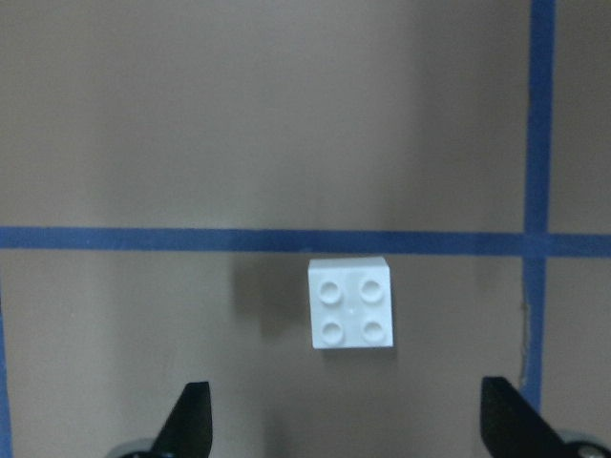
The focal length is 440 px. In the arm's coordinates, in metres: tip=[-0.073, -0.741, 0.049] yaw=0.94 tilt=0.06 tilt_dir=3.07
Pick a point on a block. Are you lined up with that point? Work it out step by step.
Block: pixel (350, 316)
Spot straight below the gripper: (339, 349)
Error right in the picture ≈ 0.005 m
Error up in the picture ≈ 0.022 m
Picture right, in the arm's axes = (cos(yaw), sin(yaw)) = (cos(0.94), sin(0.94)) = (0.590, 0.808)
Picture up, in the arm's axes = (-sin(yaw), cos(yaw)) = (-0.808, 0.590)
Move = error right · picture right + error up · picture up = 0.005 · (0.590, 0.808) + 0.022 · (-0.808, 0.590) = (-0.015, 0.017) m
New position = tip + move = (-0.073, -0.741) + (-0.015, 0.017) = (-0.088, -0.724) m
Length of the move = √((-0.015)² + 0.017²) = 0.023 m
Lined up (within 0.02 m)? 0.023 ≥ 0.02, so no
